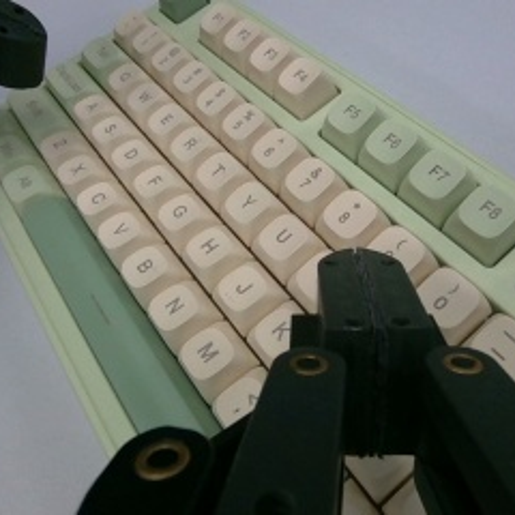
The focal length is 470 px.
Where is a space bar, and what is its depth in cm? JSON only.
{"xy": [162, 402], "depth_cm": 12.4}
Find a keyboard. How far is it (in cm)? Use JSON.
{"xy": [202, 159], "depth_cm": 16.7}
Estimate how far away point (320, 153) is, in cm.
16.0
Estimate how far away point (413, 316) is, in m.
0.080
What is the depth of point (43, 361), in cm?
16.7
